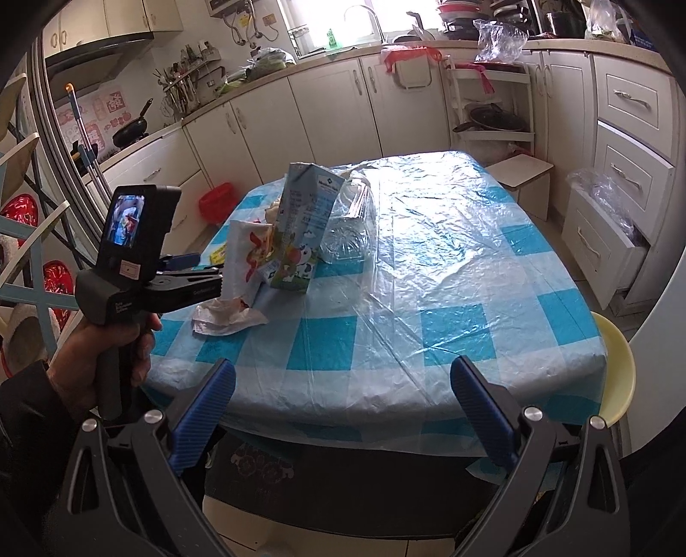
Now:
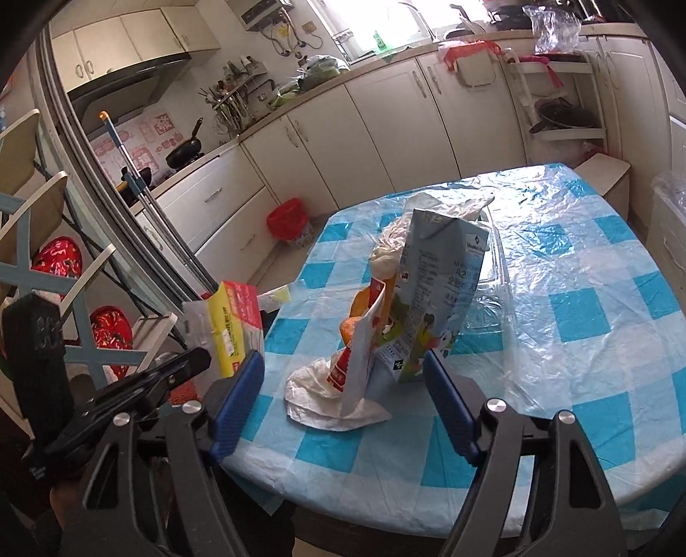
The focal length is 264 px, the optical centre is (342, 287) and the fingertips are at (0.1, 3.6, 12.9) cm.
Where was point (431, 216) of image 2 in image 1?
[298, 165]
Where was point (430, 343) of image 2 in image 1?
[293, 253]
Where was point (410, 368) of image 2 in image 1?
[279, 274]
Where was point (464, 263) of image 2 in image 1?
[316, 194]
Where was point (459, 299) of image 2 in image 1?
[313, 220]
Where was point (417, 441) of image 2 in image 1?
[287, 337]
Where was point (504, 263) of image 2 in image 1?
[373, 213]
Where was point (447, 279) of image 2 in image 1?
[305, 207]
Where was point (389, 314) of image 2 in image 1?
[272, 244]
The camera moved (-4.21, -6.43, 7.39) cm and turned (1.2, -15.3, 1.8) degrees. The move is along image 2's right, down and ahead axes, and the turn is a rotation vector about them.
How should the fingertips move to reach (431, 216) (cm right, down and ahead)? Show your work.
Match in image 1: (298, 165)
Lens distortion: too large to triangulate
Depth ≈ 16.5 cm
Right of the camera ≈ 5.9 cm
Down from the camera ≈ -4.8 cm
Offset = (right, down, depth) − fingertips = (5.9, -4.8, 16.5) − (0.1, 3.6, 12.9) = (5.8, -8.4, 3.6) cm
If I closed now, would that point be between the fingertips? no
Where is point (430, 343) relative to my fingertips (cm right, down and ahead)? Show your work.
Match in image 1: (293, 253)
Lens distortion: small
With the camera's turn undone = (293, 253) rotated by (-1.2, 15.3, -1.8) degrees = (363, 259)
Shift in y = 259 − 343 = -84 px
Pixels from centre = 259 − 287 = -28 px
Depth = (focal length × move down − pixels from centre × move ahead) / shift = (264 × (-6.43) − (-28) × 7.39) / (-84) = (-1697.52 − (-206.92)) / (-84) = -1490.6 / (-84) = 17.7 cm
Right of the camera ≈ 6.2 cm
Down from the camera ≈ 4.0 cm
Offset = (right, down, depth) − fingertips = (6.2, 4.0, 17.7) − (0.1, 3.6, 12.9) = (6.1, 0.4, 4.8) cm
If I closed now, would that point be between the fingertips? no
